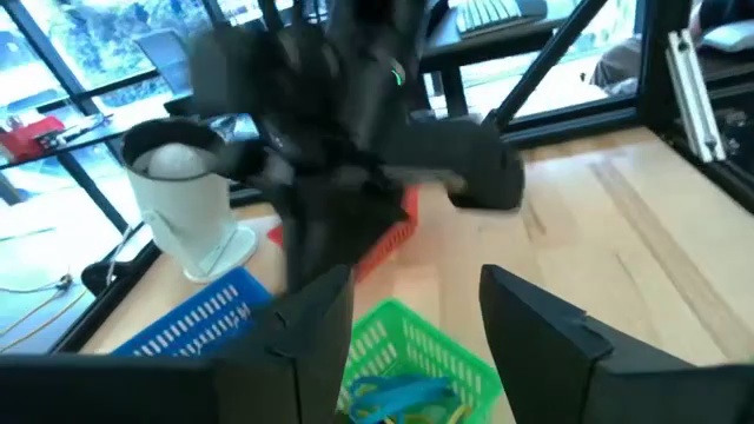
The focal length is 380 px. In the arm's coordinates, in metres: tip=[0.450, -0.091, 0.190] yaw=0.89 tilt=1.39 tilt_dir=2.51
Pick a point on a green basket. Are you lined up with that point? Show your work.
Green basket: at (389, 395)
Spot straight below the gripper: below the picture
Error right in the picture ≈ -0.048 m
Error up in the picture ≈ 0.082 m
Picture right, in the arm's axes = (cos(yaw), sin(yaw)) = (cos(0.89), sin(0.89)) = (0.629, 0.777)
Picture up, in the arm's axes = (-sin(yaw), cos(yaw)) = (-0.777, 0.629)
Move = error right * picture right + error up * picture up = -0.048 * (0.629, 0.777) + 0.082 * (-0.777, 0.629) = (-0.094, 0.014) m
Target = tip + move = (0.450, -0.091) + (-0.094, 0.014) = (0.356, -0.077) m
Length of the move = sqrt((-0.094)^2 + 0.014^2) = 0.095 m
Lined up (within 0.02 m)? 0.095 >= 0.02, so no
